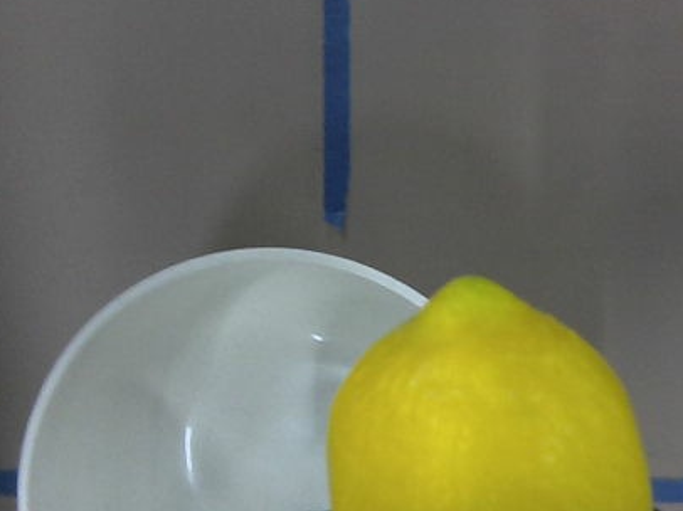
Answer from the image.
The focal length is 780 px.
From where the camera stands, is point (24, 483) or point (199, 412) closer?
point (24, 483)
how far is point (535, 404) from point (64, 158) in real life
Report lengths in cm.
22.8
How far does the camera sit from point (64, 158)? Report lengths in cm.
30.5
For this image, is point (441, 172) less than 10 centimetres away from the camera?
no
Between point (24, 483) and point (135, 145), what's the distance? Report lengths in cm.
12.5
How far is point (527, 202) away from point (199, 412)? Report lengths in cm.
14.4
Distance of point (527, 202) from the lens? Report lengths in cm.
28.3
